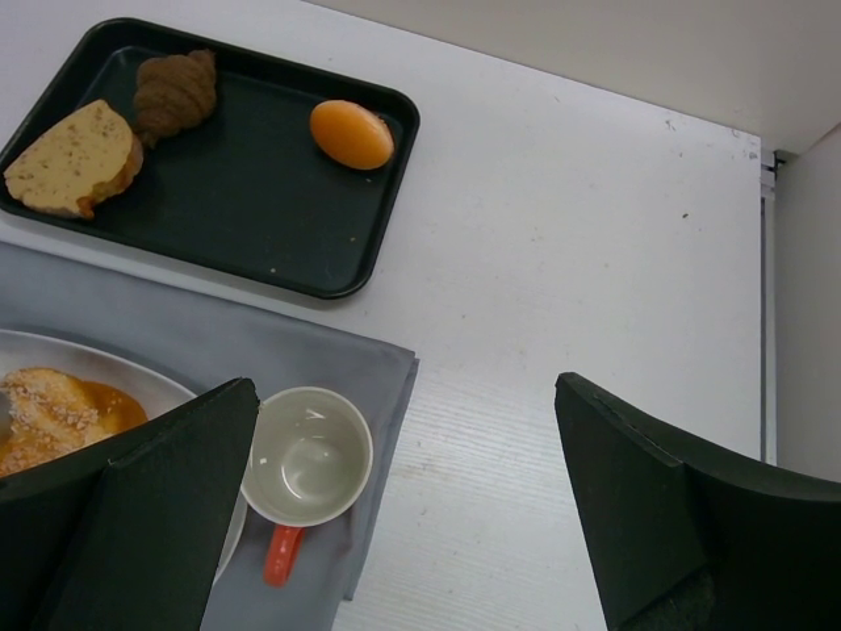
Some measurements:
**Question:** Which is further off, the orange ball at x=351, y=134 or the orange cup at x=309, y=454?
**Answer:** orange ball

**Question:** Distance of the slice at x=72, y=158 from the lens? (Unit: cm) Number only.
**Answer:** 44.3

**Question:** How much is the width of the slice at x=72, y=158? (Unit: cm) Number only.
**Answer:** 10.7

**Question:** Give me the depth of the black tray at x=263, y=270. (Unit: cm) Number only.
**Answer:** 45.6

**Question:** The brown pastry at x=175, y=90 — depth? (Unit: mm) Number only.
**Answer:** 469

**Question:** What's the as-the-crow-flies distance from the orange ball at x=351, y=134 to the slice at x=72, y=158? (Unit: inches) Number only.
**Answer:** 9.5

